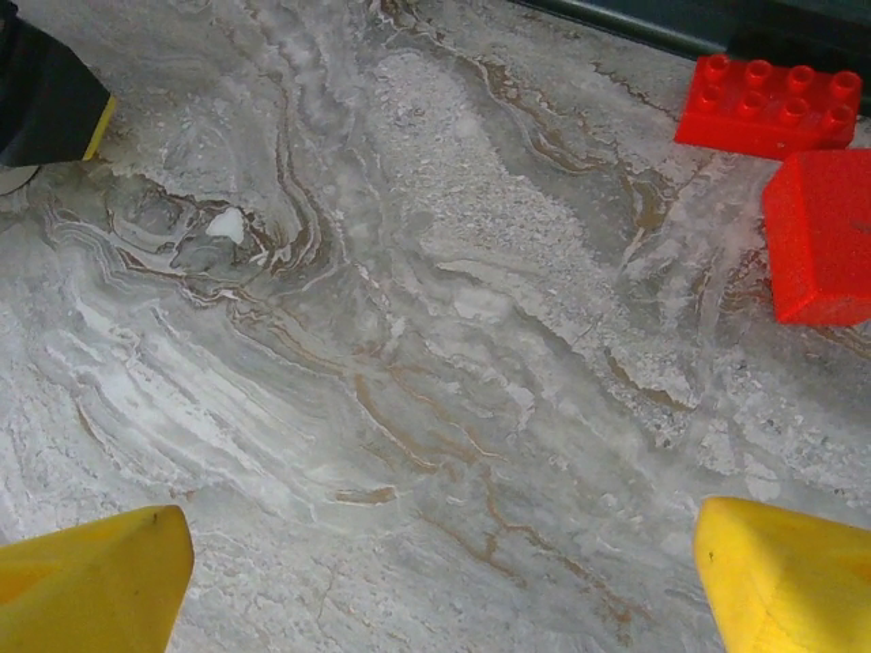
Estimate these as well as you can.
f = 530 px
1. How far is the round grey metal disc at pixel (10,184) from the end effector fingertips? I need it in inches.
13.0
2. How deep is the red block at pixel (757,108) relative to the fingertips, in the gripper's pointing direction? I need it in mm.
161
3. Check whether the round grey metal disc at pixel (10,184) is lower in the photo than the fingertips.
no
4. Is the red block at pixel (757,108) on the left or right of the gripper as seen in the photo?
right
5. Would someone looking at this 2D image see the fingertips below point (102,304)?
yes
